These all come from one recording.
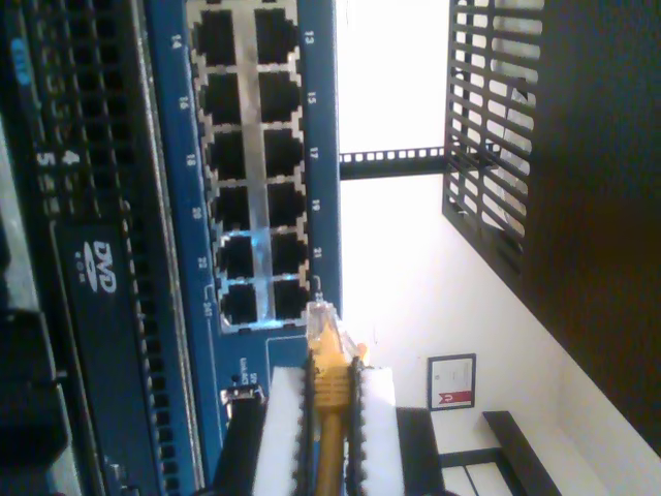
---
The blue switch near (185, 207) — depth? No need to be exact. 6 in.
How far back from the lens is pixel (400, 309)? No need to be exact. 135 in.
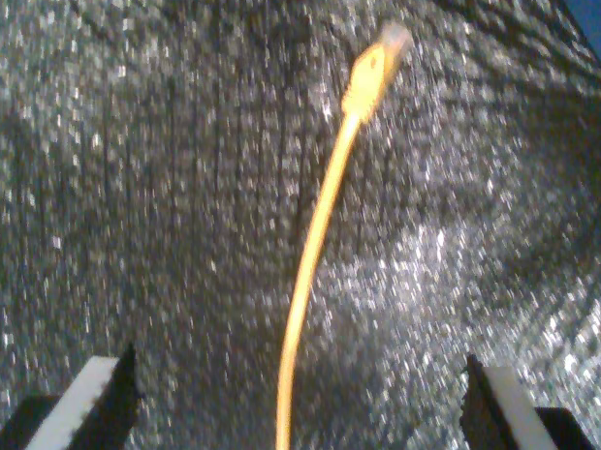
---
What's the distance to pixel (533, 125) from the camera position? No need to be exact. 10 in.
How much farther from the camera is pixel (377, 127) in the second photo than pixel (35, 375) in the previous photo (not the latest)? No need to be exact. 3 in.
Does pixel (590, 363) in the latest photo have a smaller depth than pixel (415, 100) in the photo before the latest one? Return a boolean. True
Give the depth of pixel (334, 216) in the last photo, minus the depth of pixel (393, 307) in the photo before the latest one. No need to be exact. -124 in.
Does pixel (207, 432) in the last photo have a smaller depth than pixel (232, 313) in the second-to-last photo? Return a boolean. False
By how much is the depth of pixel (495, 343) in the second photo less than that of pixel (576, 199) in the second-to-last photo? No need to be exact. 3 in.
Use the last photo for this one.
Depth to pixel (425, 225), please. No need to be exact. 10 in.
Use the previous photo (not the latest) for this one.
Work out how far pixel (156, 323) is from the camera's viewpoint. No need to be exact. 7 in.
